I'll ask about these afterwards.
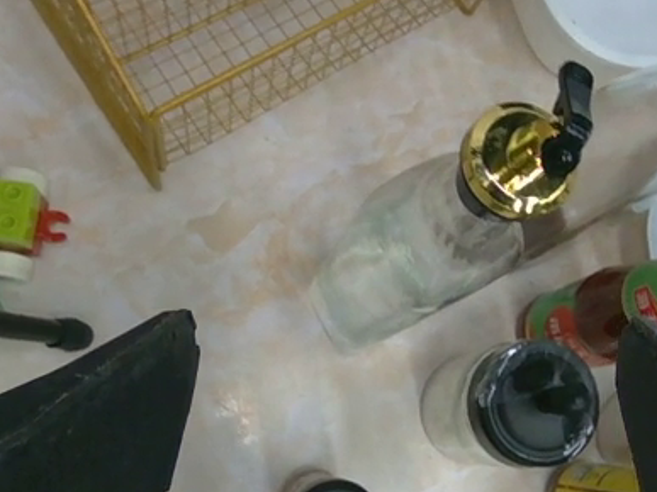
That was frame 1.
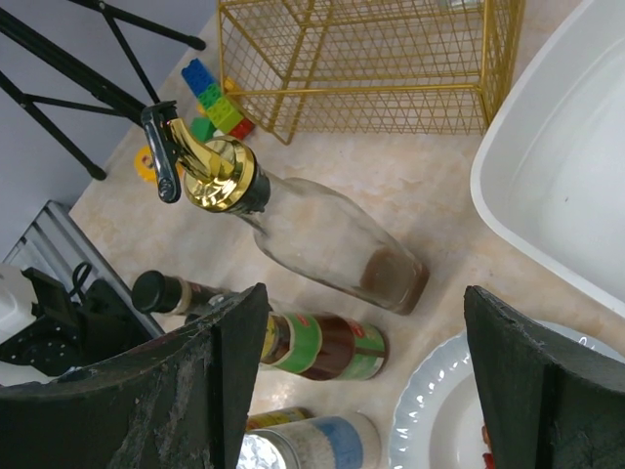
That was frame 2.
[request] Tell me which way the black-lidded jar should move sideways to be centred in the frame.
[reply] right
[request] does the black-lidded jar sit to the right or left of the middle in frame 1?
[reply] right
